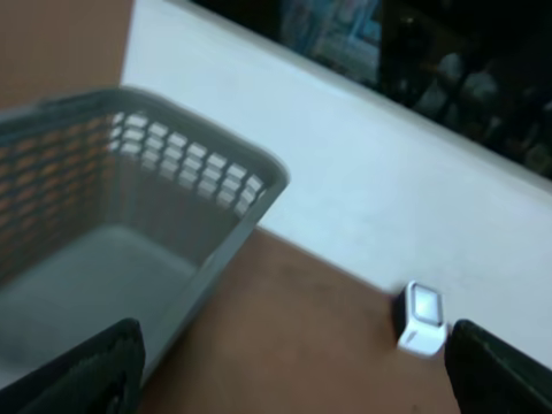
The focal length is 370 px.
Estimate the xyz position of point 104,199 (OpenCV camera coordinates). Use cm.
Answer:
(-28.7, -1.3, 63.7)

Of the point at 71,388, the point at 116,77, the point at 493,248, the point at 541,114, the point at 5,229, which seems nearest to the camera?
the point at 71,388

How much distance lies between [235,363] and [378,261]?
0.42m

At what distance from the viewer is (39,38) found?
69.1cm

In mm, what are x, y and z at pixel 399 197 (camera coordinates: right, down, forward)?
(258, -21, 769)

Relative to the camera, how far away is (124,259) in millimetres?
638

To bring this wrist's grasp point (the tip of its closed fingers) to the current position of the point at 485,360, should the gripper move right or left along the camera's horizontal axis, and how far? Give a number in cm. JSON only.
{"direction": "right", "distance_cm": 4.0}

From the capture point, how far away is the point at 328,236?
858 millimetres

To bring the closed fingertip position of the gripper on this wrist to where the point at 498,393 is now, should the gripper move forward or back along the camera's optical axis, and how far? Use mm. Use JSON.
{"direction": "back", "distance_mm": 24}

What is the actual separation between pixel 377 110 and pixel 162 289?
506 millimetres

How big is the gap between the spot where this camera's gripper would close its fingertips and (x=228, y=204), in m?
0.50

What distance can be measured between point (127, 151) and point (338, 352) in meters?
0.50

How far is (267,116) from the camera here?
782mm

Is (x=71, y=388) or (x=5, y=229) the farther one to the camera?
(x=5, y=229)

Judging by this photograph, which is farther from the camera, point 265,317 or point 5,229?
point 265,317

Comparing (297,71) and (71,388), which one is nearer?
(71,388)

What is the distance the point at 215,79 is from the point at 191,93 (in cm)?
6.6

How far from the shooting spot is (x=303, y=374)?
61.0cm

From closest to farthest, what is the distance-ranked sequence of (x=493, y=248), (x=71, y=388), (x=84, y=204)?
(x=71, y=388)
(x=84, y=204)
(x=493, y=248)

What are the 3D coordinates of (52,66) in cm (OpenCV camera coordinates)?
(-43.3, -27.3, 73.7)

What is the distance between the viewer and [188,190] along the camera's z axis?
1.994 ft

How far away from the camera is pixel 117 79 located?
870 mm

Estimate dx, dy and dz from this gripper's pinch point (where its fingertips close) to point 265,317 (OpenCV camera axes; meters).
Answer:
(-0.022, 0.167, 0.584)

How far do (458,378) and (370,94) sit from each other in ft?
2.27

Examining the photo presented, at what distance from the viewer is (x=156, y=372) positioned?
0.53 metres

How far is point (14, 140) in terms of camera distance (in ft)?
1.42

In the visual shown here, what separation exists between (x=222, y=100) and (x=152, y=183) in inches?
10.63
